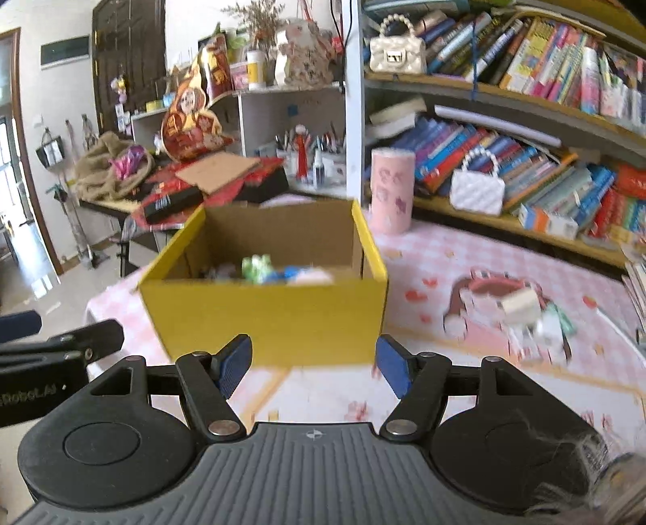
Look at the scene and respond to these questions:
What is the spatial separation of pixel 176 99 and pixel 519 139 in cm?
104.4

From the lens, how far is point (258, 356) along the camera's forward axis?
0.315m

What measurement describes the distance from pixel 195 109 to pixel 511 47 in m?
0.926

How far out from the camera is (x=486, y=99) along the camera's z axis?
0.546 meters

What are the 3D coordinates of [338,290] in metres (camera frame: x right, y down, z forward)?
(0.024, 0.020, 0.266)

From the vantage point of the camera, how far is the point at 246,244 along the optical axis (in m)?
0.481

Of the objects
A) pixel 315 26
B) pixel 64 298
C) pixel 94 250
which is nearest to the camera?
pixel 315 26

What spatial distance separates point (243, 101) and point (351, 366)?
880 mm

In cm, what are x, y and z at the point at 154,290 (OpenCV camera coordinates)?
(-15.5, 2.2, 26.9)

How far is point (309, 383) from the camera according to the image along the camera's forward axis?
0.312 m

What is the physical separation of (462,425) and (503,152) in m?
0.722

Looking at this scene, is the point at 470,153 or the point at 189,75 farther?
the point at 189,75

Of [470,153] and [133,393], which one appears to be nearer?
[133,393]

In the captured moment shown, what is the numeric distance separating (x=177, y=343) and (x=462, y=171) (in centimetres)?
63.9

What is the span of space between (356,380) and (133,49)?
222.2 centimetres

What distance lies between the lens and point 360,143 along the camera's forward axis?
26.15 inches

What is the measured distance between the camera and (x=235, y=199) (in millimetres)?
723

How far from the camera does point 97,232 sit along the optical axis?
2.224m

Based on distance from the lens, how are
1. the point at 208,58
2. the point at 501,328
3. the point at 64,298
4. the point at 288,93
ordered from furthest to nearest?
the point at 64,298
the point at 288,93
the point at 208,58
the point at 501,328

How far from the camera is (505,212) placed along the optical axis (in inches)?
24.13

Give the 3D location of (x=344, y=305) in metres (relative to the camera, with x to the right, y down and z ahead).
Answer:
(0.030, 0.034, 0.275)

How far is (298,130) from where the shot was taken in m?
0.729
